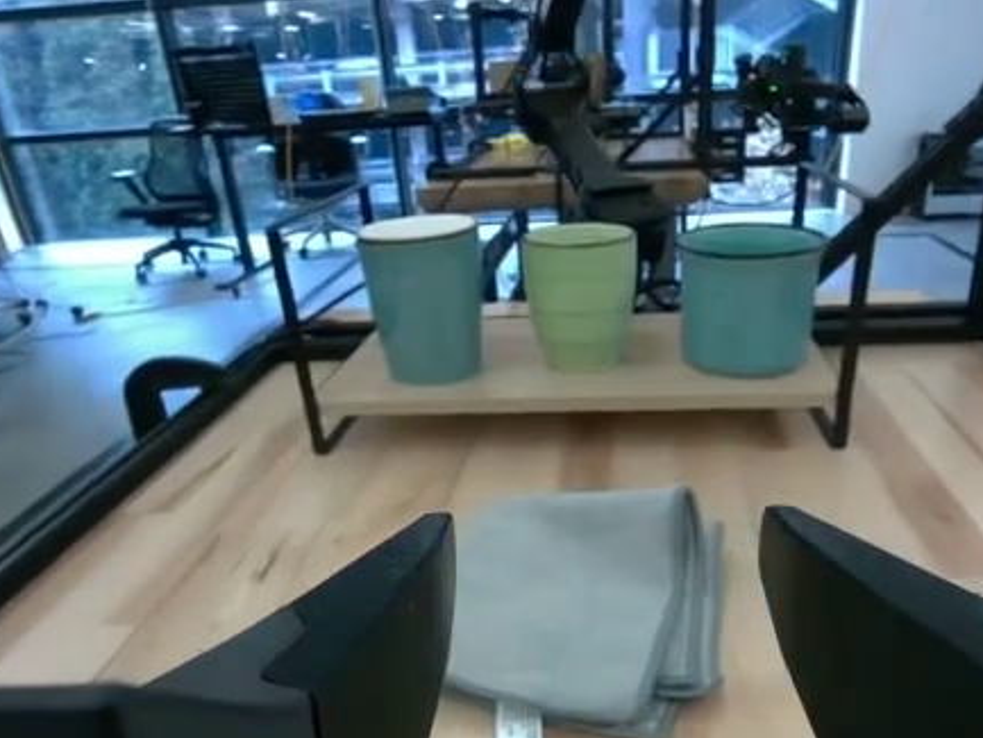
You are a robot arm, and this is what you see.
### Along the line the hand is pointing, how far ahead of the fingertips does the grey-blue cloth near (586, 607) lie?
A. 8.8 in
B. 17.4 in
A

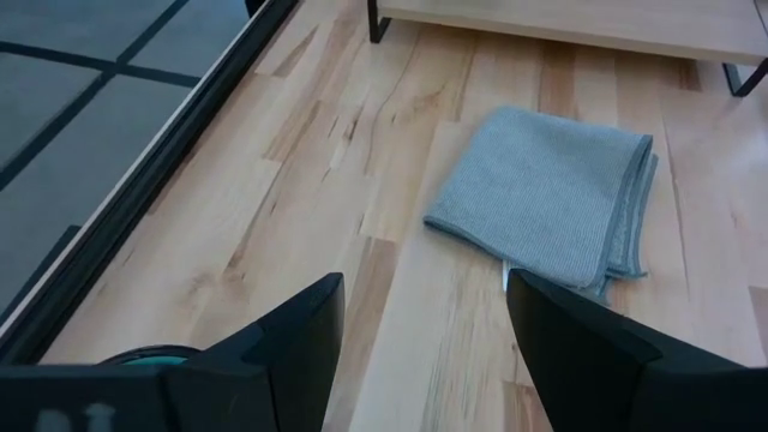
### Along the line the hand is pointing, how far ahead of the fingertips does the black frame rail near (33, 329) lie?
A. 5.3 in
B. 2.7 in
A

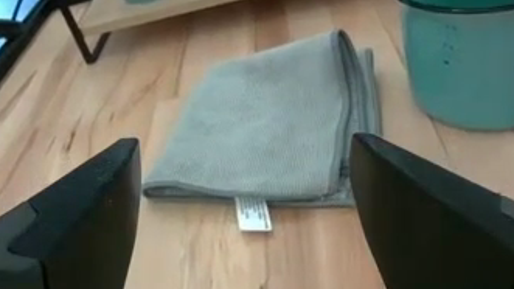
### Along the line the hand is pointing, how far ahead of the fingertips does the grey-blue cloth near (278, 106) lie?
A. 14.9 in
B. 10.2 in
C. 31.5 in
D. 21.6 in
B

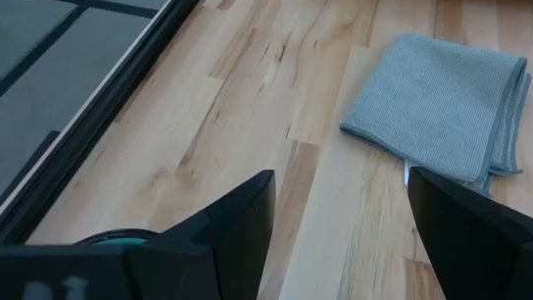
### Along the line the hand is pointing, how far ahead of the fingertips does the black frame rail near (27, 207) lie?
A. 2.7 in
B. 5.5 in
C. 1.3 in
B

